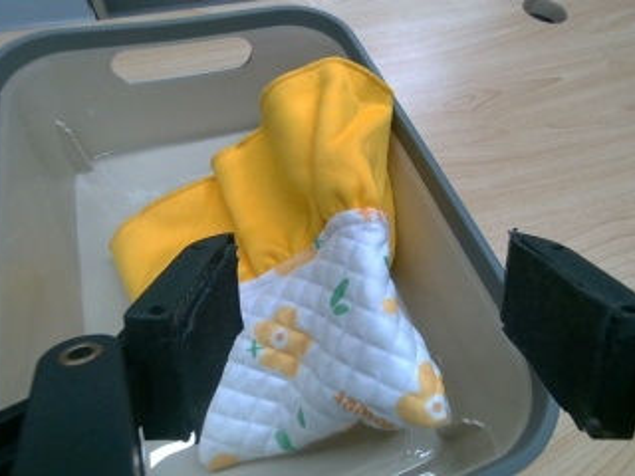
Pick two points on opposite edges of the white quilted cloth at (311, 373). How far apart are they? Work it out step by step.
True size ≈ 7.8 cm
Edges: (289, 260), (324, 437)
Size in the image = √((324 - 289)² + (437 - 260)²) = 180 px
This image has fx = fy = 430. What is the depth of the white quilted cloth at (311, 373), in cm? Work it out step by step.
Distance = focal length × true size / size in the image = 430 × 7.8 / 180 = 18.6 cm
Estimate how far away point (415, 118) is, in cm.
35.1
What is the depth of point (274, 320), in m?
0.195
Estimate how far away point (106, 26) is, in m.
0.234
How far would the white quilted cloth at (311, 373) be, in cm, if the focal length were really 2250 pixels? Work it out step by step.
Distance = focal length × true size / size in the image = 2250 × 7.8 / 180 = 97.5 cm
